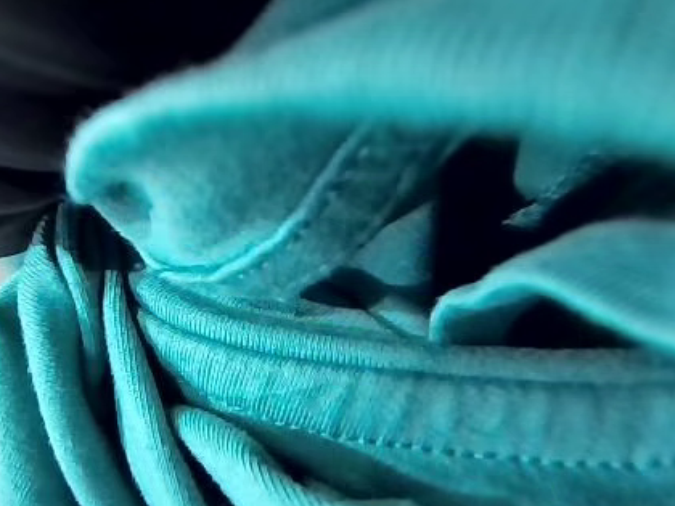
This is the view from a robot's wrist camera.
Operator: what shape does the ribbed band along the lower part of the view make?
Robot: It's a long strip that curves gently from the left side toward the right edge.
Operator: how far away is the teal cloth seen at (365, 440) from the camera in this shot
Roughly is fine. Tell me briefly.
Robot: About 59mm.
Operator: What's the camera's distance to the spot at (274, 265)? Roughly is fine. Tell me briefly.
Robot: The spot at (274, 265) sits about 62mm away.
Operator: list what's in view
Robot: Bunched teal fabric with stitched seams, plus a dark area at the upper left.
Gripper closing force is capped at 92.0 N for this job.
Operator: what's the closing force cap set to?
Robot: 92.0 N
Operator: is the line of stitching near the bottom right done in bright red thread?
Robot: No, the thread there is a teal shade close to the fabric around it.
